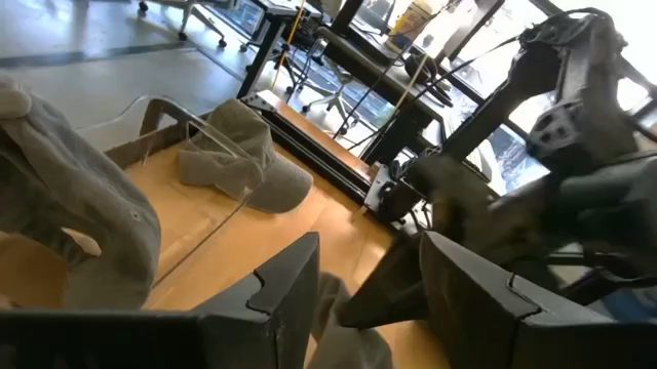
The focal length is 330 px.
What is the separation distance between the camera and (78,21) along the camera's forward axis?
209.4 centimetres

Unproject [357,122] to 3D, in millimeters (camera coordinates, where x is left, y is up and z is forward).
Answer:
(-257, 641, 3245)

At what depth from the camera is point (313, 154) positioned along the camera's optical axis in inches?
27.20

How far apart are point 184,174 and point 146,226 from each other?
0.277 metres

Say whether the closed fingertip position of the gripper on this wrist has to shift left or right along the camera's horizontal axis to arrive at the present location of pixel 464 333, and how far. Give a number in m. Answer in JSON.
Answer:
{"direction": "right", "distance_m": 0.019}

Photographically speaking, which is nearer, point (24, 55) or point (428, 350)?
point (428, 350)

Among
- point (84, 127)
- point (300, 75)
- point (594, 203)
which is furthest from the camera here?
point (300, 75)

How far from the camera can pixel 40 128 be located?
165 mm

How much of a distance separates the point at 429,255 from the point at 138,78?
236.3cm

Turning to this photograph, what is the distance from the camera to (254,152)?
505mm

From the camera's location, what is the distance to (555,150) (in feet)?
0.841

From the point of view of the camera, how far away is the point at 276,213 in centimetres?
52.1

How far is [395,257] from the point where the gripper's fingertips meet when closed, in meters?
0.153

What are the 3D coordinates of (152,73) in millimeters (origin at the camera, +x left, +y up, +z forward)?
(1151, 740, 2118)

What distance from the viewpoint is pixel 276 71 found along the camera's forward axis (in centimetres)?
298.1

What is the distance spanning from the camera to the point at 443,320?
0.272 ft

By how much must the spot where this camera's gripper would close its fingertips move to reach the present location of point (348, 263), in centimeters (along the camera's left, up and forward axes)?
(-1.7, -10.2, 42.0)

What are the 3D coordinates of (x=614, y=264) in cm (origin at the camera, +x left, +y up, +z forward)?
(-48.7, -13.2, 56.5)

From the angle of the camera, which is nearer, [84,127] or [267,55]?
[84,127]

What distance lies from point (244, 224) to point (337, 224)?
0.176 meters

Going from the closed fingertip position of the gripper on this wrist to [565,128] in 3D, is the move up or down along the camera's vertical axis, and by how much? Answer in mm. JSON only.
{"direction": "up", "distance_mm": 66}

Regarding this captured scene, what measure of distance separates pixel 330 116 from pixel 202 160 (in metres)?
2.673

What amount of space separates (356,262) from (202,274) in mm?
250

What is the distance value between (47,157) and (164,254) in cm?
22.5

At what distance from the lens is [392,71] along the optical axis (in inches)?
40.07

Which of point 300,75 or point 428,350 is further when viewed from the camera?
point 300,75

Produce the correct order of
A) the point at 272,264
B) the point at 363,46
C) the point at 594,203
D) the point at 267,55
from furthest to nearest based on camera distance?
1. the point at 267,55
2. the point at 363,46
3. the point at 594,203
4. the point at 272,264
